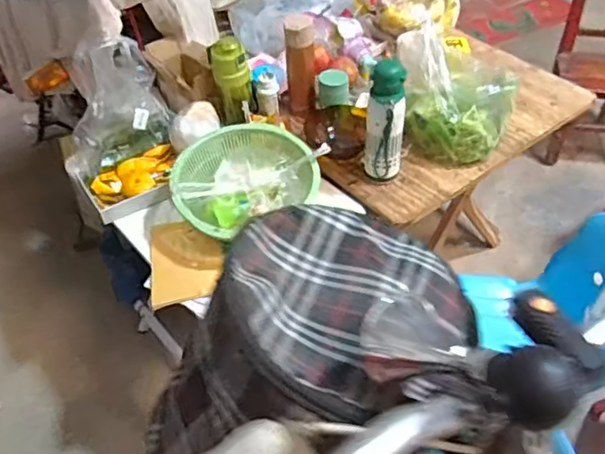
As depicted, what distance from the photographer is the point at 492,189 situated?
2065 mm

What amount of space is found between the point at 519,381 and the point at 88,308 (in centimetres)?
145.2

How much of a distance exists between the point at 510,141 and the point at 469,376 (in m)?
0.99

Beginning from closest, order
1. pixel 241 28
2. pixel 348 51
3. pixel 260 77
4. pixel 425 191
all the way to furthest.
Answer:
pixel 425 191, pixel 260 77, pixel 348 51, pixel 241 28

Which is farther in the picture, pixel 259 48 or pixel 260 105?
pixel 259 48

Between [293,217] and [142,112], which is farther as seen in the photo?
[142,112]

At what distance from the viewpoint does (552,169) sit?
206.1 centimetres

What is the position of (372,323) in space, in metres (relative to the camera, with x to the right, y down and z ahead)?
(0.049, 0.068, 0.417)

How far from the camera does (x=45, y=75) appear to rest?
132.1cm

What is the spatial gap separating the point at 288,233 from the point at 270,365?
15.1cm

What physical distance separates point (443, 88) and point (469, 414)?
3.038 feet

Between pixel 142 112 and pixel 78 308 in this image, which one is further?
pixel 78 308

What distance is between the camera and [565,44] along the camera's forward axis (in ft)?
6.36

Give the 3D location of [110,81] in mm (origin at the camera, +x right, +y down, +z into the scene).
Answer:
(-374, -283, 1156)

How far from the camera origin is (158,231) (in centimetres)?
109.8

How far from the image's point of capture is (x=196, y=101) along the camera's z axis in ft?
4.08

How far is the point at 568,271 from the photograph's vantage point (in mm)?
1250

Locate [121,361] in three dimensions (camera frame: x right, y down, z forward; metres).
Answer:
(-0.488, 0.362, 1.597)

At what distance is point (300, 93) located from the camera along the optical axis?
132.1 cm

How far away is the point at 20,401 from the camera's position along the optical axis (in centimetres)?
145.8

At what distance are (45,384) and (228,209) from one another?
2.582 ft

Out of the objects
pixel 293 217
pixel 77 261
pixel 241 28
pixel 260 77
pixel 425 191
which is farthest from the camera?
pixel 77 261

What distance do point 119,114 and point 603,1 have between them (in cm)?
158.0
